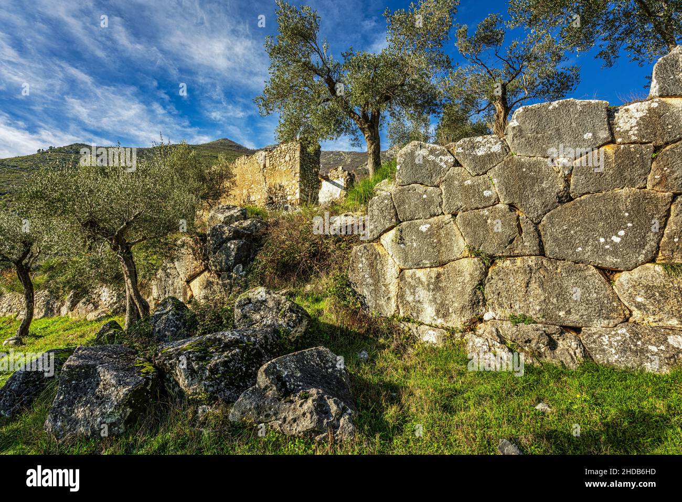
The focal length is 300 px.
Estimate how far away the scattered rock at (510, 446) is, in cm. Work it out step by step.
Edges: (498, 451), (522, 452)
Physical size ≈ 31.0 cm
Size in the image = √((522 - 498)² + (452 - 451)²) = 24 px
Distance = focal length · physical size / size in the image = 300 · 31.0 / 24 = 387.5 cm
